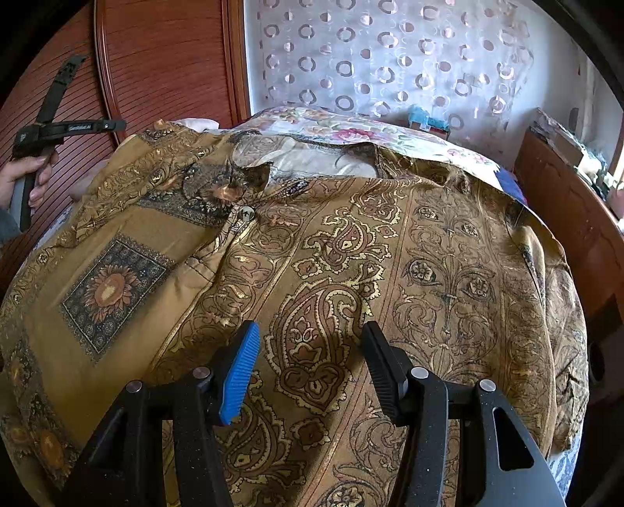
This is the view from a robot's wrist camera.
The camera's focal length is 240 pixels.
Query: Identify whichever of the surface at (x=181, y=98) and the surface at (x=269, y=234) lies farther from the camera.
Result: The surface at (x=181, y=98).
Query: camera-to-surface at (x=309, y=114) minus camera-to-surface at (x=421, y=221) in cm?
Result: 95.5 cm.
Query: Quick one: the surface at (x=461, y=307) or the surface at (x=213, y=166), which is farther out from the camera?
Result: The surface at (x=213, y=166).
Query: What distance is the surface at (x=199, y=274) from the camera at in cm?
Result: 15.5 cm.
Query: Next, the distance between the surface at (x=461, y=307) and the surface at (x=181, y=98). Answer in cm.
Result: 115.6 cm.
